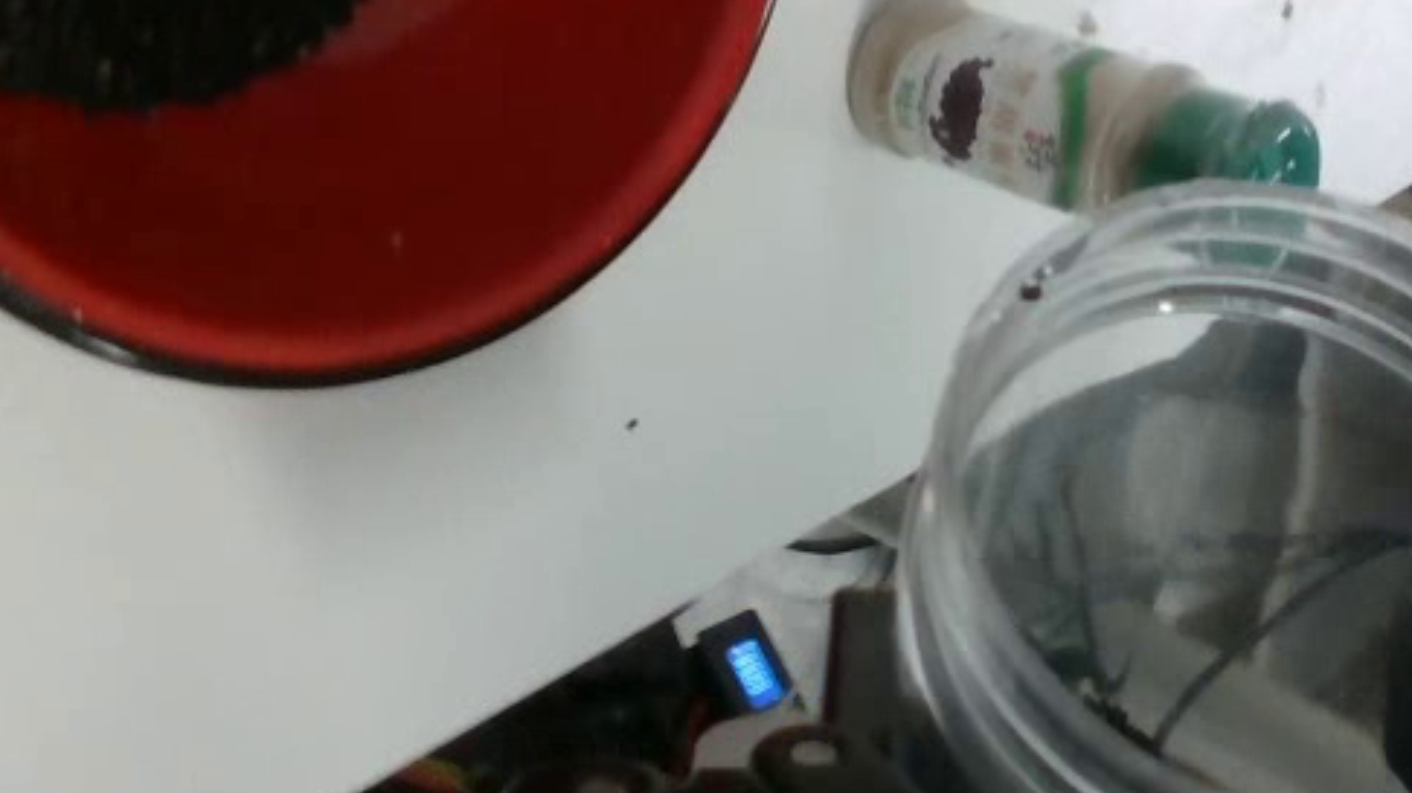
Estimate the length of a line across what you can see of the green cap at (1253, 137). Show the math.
Physical span ≈ 3.3 cm
Endpoints: (1149, 137), (1317, 137)
Span in the image = 1317 - 1149 = 168 px
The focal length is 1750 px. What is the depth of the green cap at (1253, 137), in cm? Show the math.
Depth = focal length * physical span / span in the image = 1750 * 3.3 / 168 = 34.4 cm
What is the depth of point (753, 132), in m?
0.381
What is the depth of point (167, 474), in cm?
30.8
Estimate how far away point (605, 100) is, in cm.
29.0
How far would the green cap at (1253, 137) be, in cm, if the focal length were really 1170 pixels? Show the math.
Depth = focal length * physical span / span in the image = 1170 * 3.3 / 168 = 23.0 cm
